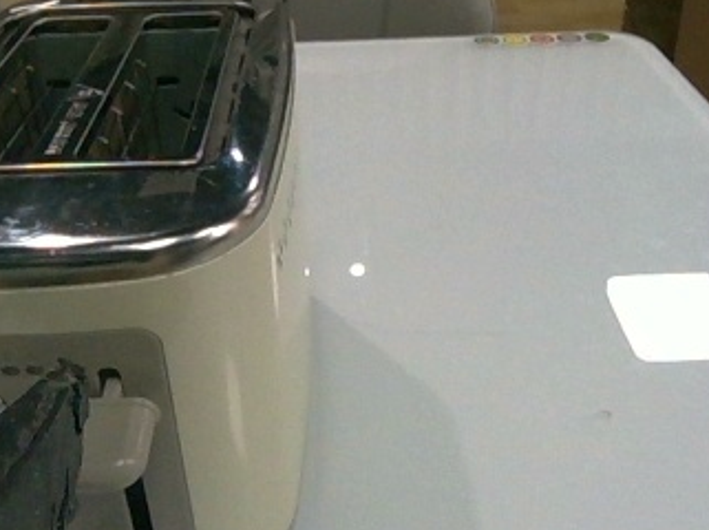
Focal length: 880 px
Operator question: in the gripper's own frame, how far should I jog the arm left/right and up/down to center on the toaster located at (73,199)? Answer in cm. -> 9 cm to the left, 7 cm down
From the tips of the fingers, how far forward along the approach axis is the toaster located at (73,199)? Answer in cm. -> About 15 cm
